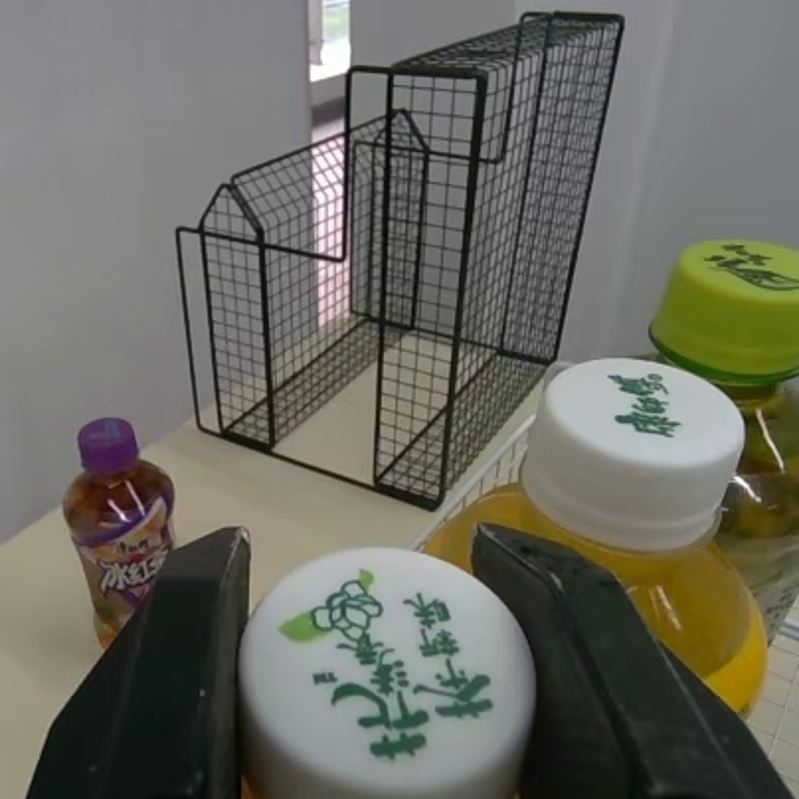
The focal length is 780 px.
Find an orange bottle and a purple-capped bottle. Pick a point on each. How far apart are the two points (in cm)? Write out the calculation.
Orange bottle: pixel (386, 673), depth: about 7.5 cm
Purple-capped bottle: pixel (119, 505), depth: about 40.5 cm
Difference in the image plane: about 10.1 cm
Depth difference = 40.5 - 7.5 = 33.0 cm
Total distance = sqrt(difference in the image plane^2 + depth difference^2) = sqrt(10.1^2 + 33.0^2) = 34.5 cm
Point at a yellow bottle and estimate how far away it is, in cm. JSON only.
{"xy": [633, 449], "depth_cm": 10.2}
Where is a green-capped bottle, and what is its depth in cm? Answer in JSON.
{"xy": [742, 315], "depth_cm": 14.7}
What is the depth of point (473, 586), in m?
0.08
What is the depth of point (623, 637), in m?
0.07
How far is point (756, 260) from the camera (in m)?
0.16
